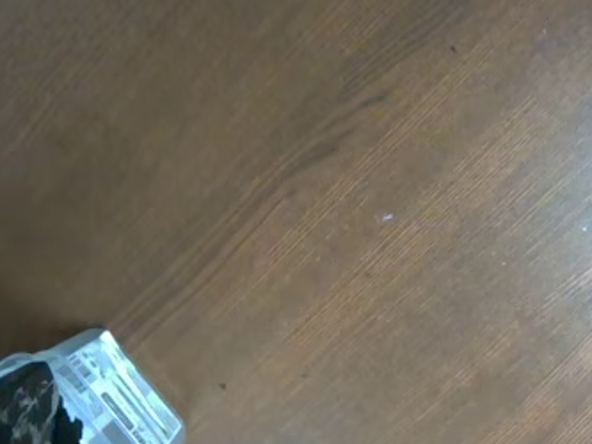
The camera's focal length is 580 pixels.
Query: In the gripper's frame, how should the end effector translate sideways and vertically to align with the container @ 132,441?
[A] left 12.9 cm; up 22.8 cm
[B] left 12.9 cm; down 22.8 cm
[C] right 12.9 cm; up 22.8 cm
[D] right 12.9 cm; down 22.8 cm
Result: B
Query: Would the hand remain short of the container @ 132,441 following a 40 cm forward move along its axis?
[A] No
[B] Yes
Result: A
